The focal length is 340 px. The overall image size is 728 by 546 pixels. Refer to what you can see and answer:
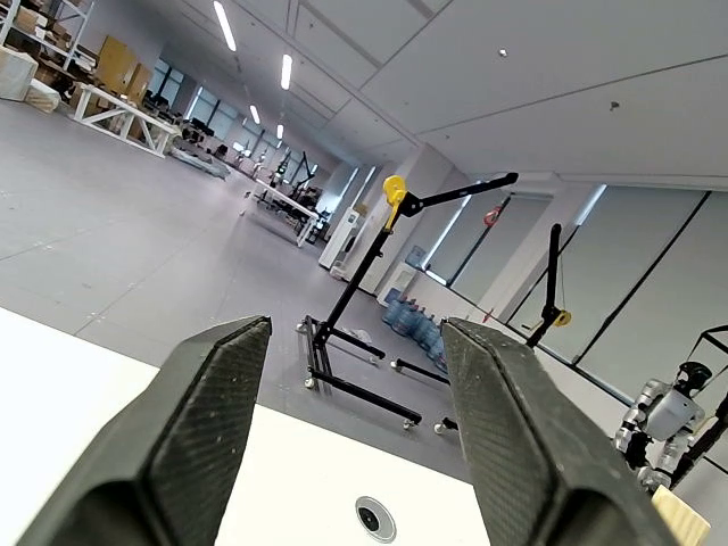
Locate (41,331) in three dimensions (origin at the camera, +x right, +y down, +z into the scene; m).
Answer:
(-0.359, 0.038, 0.383)

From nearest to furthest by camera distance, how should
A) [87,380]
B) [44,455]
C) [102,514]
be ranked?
1. [102,514]
2. [44,455]
3. [87,380]

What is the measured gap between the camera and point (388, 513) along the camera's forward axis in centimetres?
43.9

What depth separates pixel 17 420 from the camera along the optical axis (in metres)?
0.29

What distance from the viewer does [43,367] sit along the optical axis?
347mm

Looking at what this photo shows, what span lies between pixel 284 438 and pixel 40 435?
0.812 feet

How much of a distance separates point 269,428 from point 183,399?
1.412ft

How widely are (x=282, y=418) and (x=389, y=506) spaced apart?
18.4 cm

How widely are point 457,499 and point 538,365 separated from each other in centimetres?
58.2

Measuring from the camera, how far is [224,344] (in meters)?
0.08

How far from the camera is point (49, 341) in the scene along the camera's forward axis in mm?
379

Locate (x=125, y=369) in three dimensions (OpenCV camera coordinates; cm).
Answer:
(-28.0, 8.4, 40.8)

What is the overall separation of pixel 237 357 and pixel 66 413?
35.5 centimetres

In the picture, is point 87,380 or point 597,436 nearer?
point 597,436

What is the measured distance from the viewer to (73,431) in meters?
0.31

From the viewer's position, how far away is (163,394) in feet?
0.21

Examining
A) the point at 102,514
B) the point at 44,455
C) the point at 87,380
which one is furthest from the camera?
the point at 87,380

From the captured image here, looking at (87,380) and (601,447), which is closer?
(601,447)

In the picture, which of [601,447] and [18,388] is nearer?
[601,447]

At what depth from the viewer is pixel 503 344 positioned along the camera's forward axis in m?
0.07

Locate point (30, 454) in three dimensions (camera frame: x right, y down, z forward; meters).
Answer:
(-0.266, 0.125, 0.271)

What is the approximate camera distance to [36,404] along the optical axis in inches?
12.19

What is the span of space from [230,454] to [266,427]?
0.41 meters
